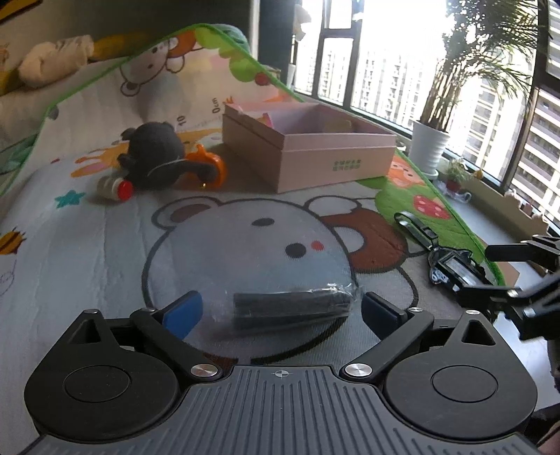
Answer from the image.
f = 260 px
Query: how far between the play mat @ column 88, row 252 and the plastic-wrapped black bar @ column 291, row 306
Tell me briefly.
Result: Roughly 185 mm.
Query: I need to know if the container @ column 308, row 154 is closer than 400 mm to the camera. Return a boolean.
Result: true
Query: What's the depth of the black plush toy @ column 154, row 154 in this frame? Tell me briefly.
Result: 251 mm from the camera.
Query: Depth of the play mat @ column 88, row 252 from the viewer? Tell me briefly.
Result: Approximately 189 mm.
